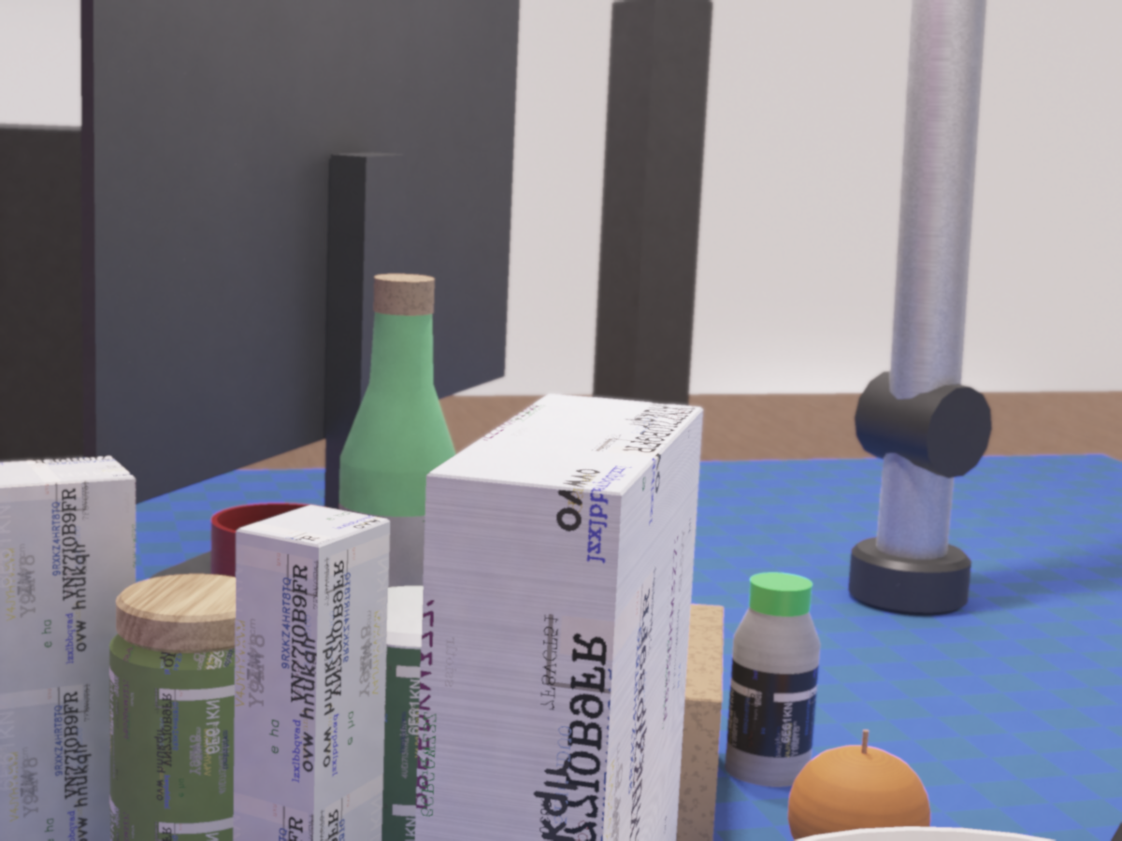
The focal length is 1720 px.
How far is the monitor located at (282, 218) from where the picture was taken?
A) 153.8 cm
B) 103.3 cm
B
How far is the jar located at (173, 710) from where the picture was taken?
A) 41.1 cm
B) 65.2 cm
B
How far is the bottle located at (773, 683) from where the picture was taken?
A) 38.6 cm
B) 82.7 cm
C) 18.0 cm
B
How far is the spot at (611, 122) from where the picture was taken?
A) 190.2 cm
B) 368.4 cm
B
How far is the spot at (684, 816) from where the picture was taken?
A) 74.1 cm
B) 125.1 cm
A
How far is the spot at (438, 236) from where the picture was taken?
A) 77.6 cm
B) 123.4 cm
B
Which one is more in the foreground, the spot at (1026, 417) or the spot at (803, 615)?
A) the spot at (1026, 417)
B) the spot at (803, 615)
B
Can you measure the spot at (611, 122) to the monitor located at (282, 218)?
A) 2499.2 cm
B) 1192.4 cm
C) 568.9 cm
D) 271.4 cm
D
